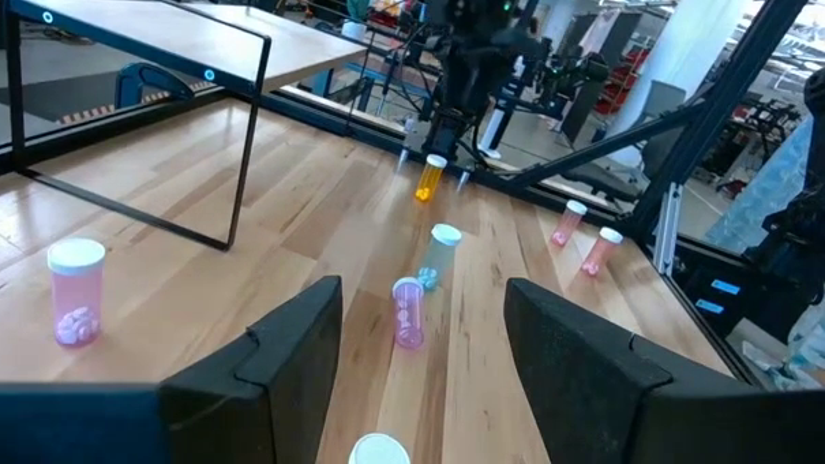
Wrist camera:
the pink bottle seen at (75, 257) lateral position vs fingertips: left: 179 millimetres
the pink bottle seen at (75, 257) forward distance from tips along the gripper's axis: 116 millimetres
